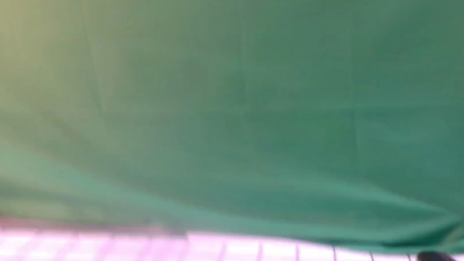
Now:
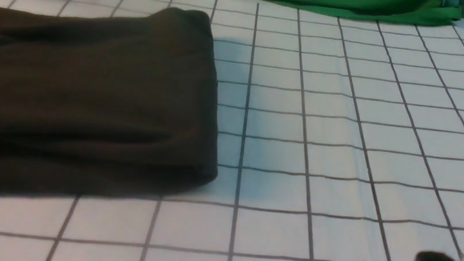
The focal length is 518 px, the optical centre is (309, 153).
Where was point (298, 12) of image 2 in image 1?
[334, 253]
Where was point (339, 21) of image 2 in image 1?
[373, 259]
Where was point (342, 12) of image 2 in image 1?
[374, 248]
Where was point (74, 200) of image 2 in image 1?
out of view
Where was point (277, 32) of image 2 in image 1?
out of view
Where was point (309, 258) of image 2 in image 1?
out of view
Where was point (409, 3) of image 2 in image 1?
[436, 235]
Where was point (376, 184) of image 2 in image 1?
out of view
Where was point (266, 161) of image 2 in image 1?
out of view
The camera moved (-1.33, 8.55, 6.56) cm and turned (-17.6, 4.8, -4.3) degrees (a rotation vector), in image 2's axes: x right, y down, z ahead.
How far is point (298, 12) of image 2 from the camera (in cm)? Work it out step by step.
Match in image 1: (334, 253)
Lens distortion: small
Corrected for the turn = (334, 253) rotated by (17.6, -4.8, 4.3) degrees = (289, 92)
Shift in y = 92 − 12 = 80 px
Pixels from centre = 92 − 153 = -61 px
Depth = (focal length × move down − pixels from centre × move ahead) ÷ shift = (518 × 8.55 − (-61) × 6.56) ÷ 80 = (4428.9 − (-400.16)) ÷ 80 = 4829.06 ÷ 80 = 60.4 cm
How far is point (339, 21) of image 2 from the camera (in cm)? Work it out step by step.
Match in image 1: (373, 259)
Lens distortion: small
Corrected for the turn = (373, 259) rotated by (17.6, -4.8, 4.3) degrees = (326, 101)
Shift in y = 101 − 21 = 80 px
Pixels from centre = 101 − 153 = -52 px
Depth = (focal length × move down − pixels from centre × move ahead) ÷ shift = (518 × 8.55 − (-52) × 6.56) ÷ 80 = (4428.9 − (-341.12)) ÷ 80 = 4770.02 ÷ 80 = 59.6 cm
